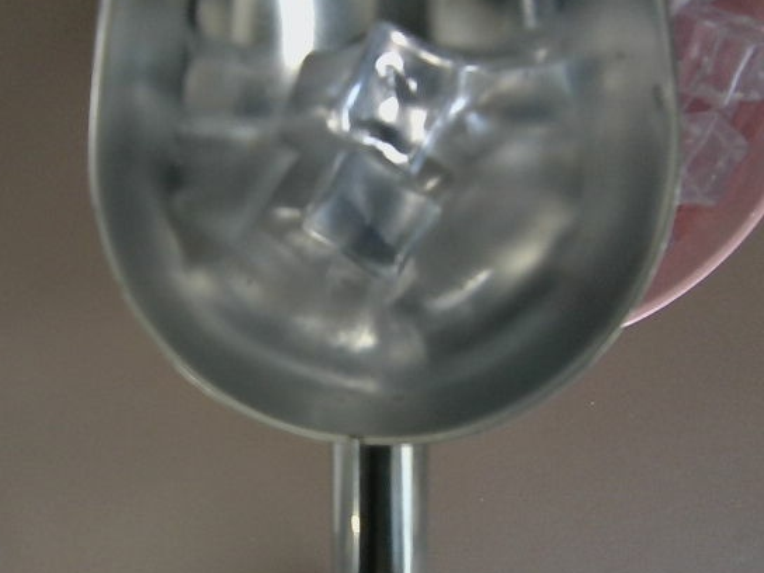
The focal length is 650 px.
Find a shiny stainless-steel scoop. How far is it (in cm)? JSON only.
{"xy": [385, 202], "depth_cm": 11.4}
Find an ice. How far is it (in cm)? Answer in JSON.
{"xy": [715, 149], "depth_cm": 21.2}
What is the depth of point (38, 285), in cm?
31.2
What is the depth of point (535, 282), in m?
0.110
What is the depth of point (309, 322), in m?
0.113
